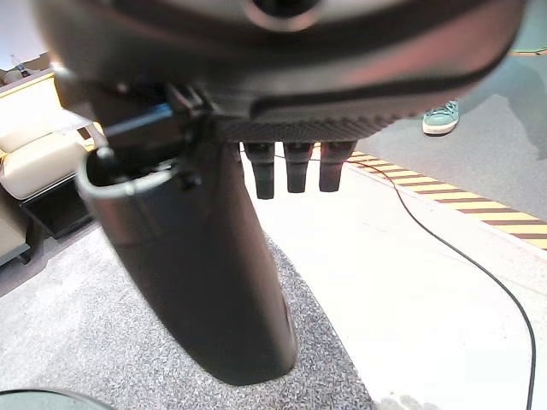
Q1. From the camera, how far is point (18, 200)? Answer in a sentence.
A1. Point (18, 200) sits about 101.2 cm away.

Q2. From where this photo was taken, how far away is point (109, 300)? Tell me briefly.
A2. Looks like 69.3 cm.

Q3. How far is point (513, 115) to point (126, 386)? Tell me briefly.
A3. About 120.3 cm.

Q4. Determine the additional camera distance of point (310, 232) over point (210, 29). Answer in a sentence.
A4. Point (310, 232) sits 56.1 cm further back.

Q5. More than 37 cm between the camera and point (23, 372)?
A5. Yes

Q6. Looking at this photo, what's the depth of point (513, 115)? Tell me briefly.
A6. Looks like 76.6 cm.

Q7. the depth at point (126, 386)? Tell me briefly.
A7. 47.5 cm.

